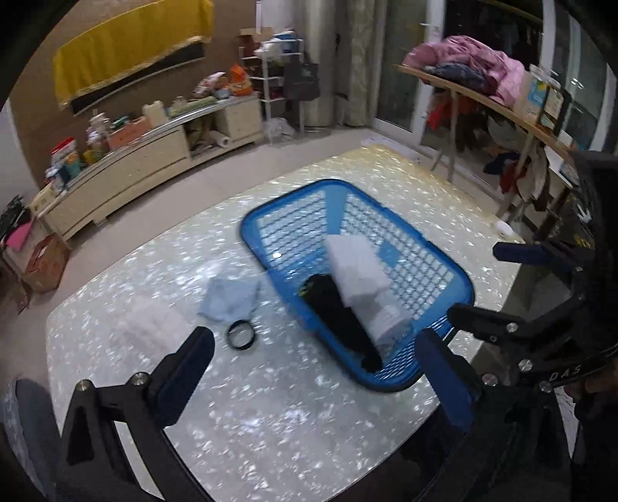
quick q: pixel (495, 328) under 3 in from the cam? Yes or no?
no
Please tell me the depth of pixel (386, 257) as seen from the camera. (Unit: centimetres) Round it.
In camera coordinates, pixel (386, 257) has a depth of 34 cm.
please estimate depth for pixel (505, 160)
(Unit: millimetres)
Measured from the camera, pixel (505, 160) is 595 mm away.
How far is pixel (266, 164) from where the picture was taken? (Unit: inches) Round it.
Pixel (266, 164) has a depth from the camera of 58 in.
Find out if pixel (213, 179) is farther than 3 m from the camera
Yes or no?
no
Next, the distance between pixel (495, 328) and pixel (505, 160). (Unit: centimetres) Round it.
The estimated distance from pixel (505, 160) to pixel (495, 328) is 87 cm.
